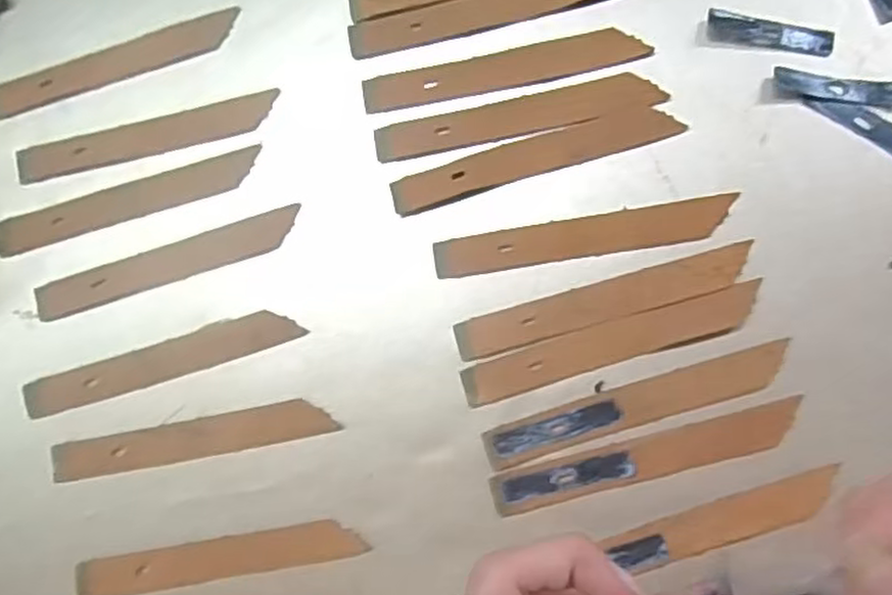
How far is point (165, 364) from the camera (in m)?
0.318
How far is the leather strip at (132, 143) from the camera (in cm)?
33.5
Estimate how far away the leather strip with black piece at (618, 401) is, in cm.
29.5
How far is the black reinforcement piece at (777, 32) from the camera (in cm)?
30.7
